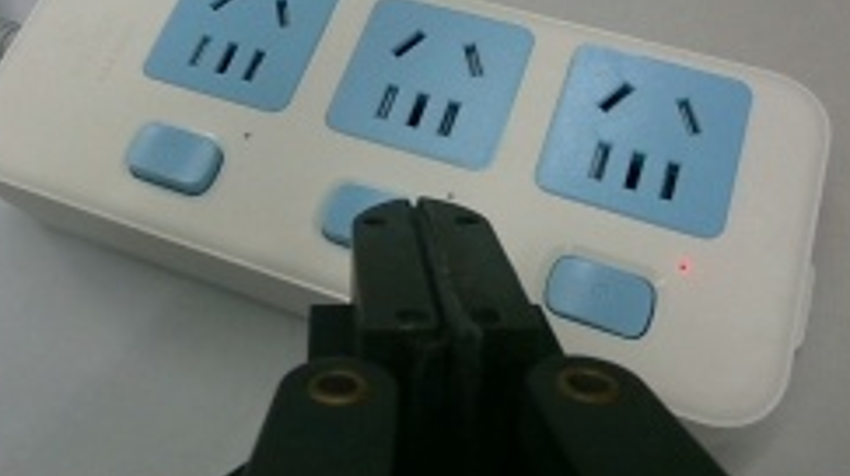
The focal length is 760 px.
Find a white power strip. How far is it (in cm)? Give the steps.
Position in the image: (236, 92)
Edges: (11, 49), (808, 267)
Size in the image = sqrt((808 - 11)^2 + (267 - 49)^2) = 826 px
Physical size: about 16.3 cm
Depth = focal length * physical size / size in the image = 760 * 16.3 / 826 = 15.0 cm
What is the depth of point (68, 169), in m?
0.152
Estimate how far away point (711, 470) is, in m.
0.060
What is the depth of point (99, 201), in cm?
14.9
